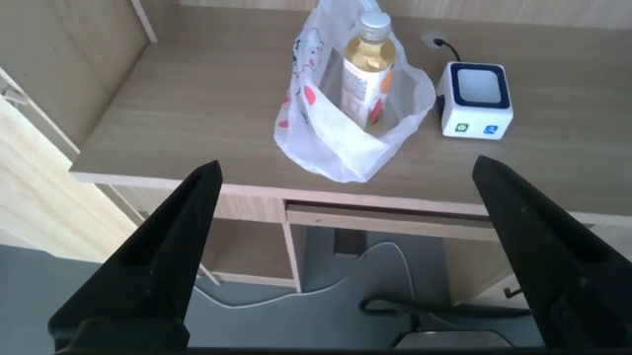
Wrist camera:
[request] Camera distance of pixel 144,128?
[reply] 507 millimeters
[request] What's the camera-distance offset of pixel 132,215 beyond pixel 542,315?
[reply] 588 millimeters
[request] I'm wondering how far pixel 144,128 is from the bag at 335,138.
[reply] 310 millimeters
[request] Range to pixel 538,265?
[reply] 90 millimeters
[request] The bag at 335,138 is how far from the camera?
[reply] 412 millimeters
